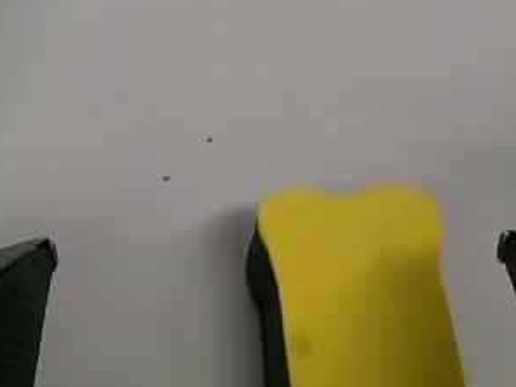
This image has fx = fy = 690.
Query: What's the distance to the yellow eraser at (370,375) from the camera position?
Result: approximately 10.4 cm
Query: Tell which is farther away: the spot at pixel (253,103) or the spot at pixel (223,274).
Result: the spot at pixel (253,103)
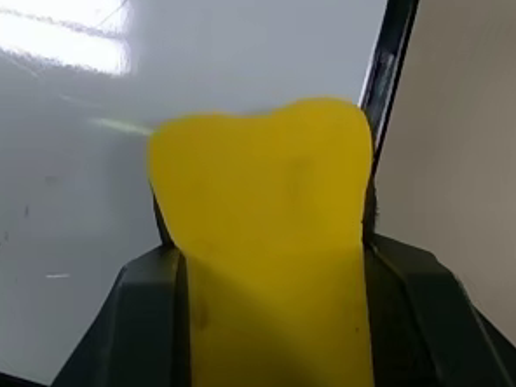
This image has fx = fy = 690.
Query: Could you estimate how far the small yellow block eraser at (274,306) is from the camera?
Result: approximately 9.0 cm
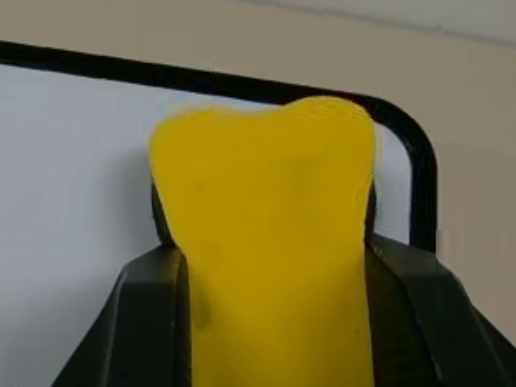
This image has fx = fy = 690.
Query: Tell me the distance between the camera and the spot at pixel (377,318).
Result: approximately 9.2 cm
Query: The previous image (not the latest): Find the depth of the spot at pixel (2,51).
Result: approximately 11.5 cm
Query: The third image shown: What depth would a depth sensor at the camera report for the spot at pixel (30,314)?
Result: approximately 10.5 cm
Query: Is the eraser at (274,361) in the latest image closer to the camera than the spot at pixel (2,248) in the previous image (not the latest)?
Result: yes
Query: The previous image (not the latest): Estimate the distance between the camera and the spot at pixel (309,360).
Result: approximately 8.8 cm
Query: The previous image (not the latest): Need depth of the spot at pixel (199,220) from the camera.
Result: approximately 9.5 cm
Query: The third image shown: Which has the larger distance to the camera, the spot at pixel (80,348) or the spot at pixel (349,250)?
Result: the spot at pixel (349,250)
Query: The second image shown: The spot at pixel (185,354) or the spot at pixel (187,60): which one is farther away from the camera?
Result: the spot at pixel (187,60)
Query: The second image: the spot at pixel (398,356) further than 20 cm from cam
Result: no
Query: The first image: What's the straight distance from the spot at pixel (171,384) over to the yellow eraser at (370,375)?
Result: approximately 3.4 cm
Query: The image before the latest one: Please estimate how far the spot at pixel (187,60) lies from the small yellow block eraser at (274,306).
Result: approximately 4.9 cm
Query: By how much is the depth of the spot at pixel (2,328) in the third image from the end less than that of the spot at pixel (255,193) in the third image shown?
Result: 2.5 cm
